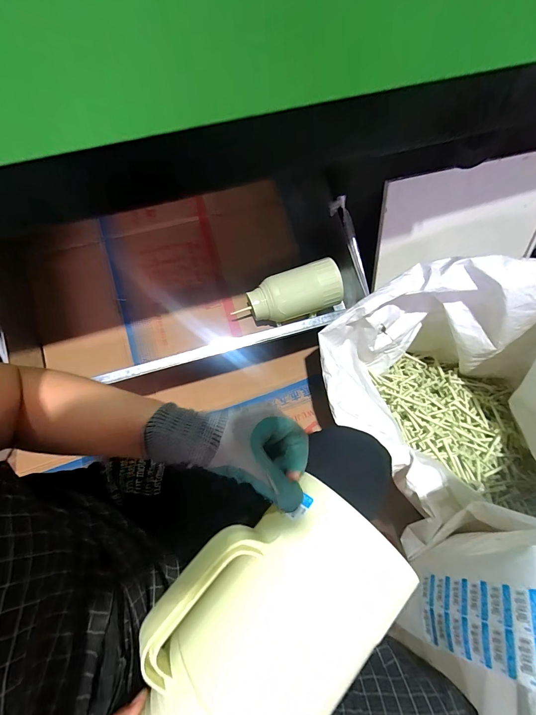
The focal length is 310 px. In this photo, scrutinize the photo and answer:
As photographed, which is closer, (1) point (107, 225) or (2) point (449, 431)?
(2) point (449, 431)

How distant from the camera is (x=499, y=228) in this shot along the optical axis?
35.45 inches

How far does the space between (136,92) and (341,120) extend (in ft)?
0.962

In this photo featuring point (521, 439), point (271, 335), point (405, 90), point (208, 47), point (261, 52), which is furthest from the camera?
point (521, 439)

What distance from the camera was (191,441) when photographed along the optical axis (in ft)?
0.930

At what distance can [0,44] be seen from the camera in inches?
6.57

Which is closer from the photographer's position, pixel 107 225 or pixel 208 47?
pixel 208 47

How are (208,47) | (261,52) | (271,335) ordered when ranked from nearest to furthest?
(208,47) → (261,52) → (271,335)

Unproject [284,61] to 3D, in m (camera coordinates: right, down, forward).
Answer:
(0.015, -0.278, 0.292)

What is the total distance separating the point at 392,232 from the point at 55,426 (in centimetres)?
87.5

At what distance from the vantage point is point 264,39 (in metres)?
0.245

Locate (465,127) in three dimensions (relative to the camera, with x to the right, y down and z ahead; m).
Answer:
(0.349, -0.408, 0.551)

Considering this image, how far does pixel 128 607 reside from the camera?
31.4 cm

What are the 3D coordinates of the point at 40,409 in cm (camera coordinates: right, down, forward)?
(-23.4, 5.3, 31.9)

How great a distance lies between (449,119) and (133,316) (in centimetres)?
86.1

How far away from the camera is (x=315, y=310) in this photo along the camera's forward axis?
883 millimetres

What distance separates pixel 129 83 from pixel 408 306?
0.720 meters

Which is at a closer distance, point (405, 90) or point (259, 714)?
point (259, 714)

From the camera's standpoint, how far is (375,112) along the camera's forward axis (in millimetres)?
444

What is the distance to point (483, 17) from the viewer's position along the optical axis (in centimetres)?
34.0

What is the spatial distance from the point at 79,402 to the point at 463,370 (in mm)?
944

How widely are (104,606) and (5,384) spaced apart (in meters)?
0.231

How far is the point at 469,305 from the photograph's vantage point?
0.731 metres
